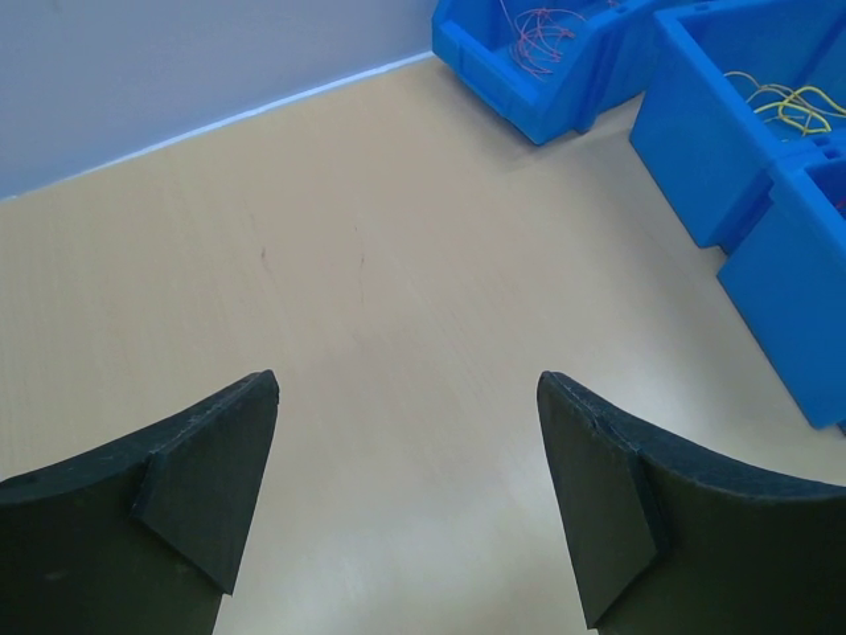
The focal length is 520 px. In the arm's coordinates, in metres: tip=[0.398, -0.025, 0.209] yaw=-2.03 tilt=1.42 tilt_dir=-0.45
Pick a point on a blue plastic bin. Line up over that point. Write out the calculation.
Blue plastic bin: pixel (709, 151)
Where the gripper would land: (431, 512)
Gap right in the image ≈ 0.199 m
Gap up in the image ≈ 0.225 m
Image right, in the arm's axes = (cos(yaw), sin(yaw)) = (cos(-2.03), sin(-2.03)) = (-0.443, -0.896)
Image up, in the arm's axes = (-sin(yaw), cos(yaw)) = (0.896, -0.443)
Move = gap right * image right + gap up * image up = 0.199 * (-0.443, -0.896) + 0.225 * (0.896, -0.443) = (0.113, -0.278) m
Target = tip + move = (0.398, -0.025) + (0.113, -0.278) = (0.511, -0.303) m
Length of the move = sqrt(0.113^2 + (-0.278)^2) = 0.300 m
Lined up to begin with (within 0.02 m)? 0.300 >= 0.02, so no
